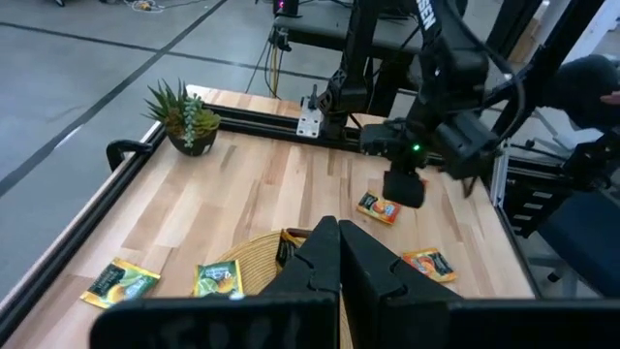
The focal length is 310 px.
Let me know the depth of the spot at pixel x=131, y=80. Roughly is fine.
roughly 2.5 m
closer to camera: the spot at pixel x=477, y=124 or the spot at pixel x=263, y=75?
the spot at pixel x=477, y=124
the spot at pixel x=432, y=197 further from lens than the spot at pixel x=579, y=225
no
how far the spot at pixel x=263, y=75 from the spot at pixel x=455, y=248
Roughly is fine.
roughly 2.5 m
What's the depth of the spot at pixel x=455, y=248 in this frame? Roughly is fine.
roughly 0.6 m
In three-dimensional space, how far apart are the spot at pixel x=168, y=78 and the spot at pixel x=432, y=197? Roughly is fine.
roughly 2.5 m
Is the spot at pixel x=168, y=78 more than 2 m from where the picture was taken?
yes
